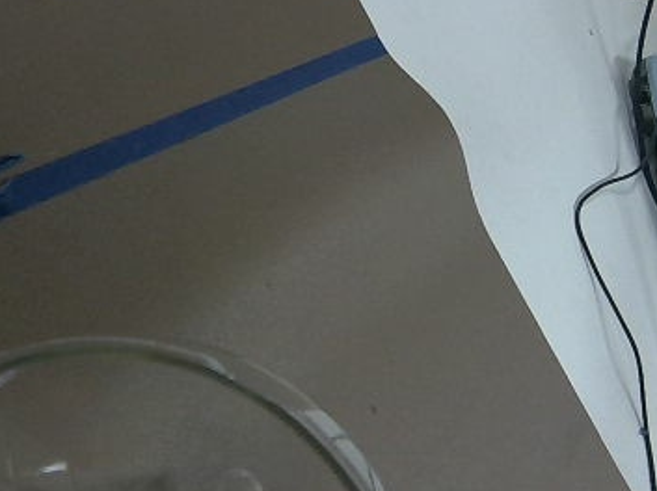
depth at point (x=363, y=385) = 0.311 meters
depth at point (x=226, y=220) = 0.293 meters
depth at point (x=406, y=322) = 0.337 meters
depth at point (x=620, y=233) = 0.664 meters
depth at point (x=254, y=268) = 0.294 meters
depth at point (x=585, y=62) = 0.716 meters
